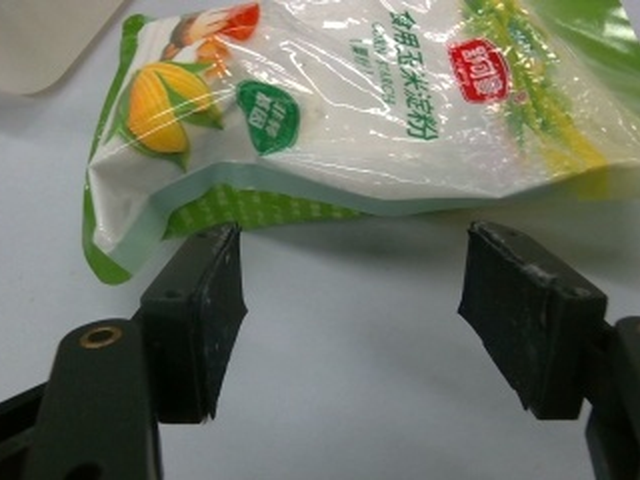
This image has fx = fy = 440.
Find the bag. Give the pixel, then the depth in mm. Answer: (377, 111), 151 millimetres
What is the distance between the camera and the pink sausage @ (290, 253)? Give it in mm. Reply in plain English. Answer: There isn't a pink sausage in this view.
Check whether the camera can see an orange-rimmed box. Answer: no
